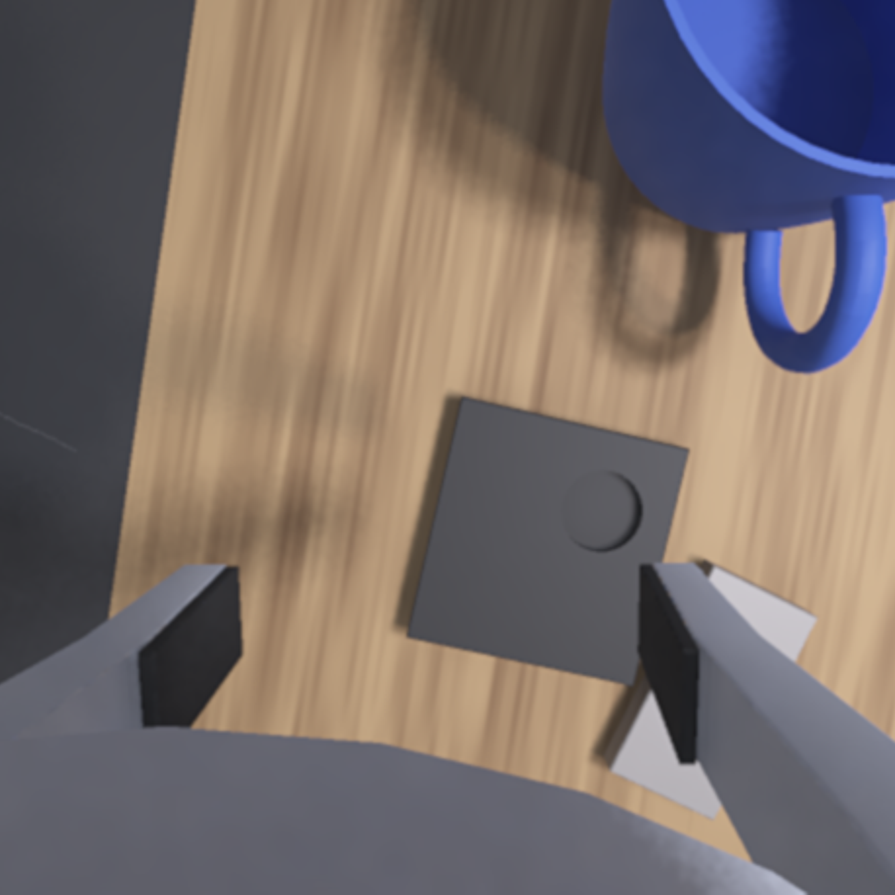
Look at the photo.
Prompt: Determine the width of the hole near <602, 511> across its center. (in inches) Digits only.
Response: 1.0

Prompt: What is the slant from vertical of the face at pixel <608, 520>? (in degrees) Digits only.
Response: 90

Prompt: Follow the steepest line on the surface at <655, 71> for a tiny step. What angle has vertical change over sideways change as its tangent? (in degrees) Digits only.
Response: 88

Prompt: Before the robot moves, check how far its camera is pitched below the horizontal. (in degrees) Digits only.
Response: 86

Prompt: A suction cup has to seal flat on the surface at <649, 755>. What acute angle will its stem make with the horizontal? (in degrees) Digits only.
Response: 90

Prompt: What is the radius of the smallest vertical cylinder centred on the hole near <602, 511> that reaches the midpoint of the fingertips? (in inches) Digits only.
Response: 1.7

